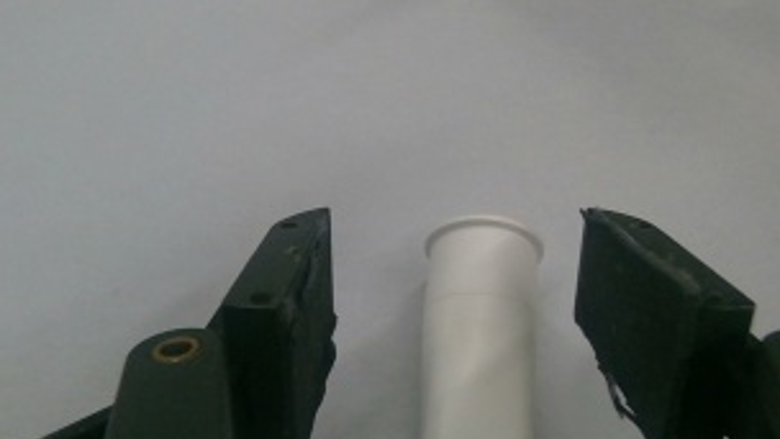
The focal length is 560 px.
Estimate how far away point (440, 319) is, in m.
0.110
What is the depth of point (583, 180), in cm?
16.0
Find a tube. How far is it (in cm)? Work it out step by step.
Location: (478, 386)
Edge pixels: (422, 382), (532, 386)
Size in the image = sqrt((532 - 422)**2 + (386 - 382)**2) = 110 px
Real size ~ 2.1 cm
Distance = focal length * real size / size in the image = 560 * 2.1 / 110 = 10.7 cm
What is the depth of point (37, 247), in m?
0.139
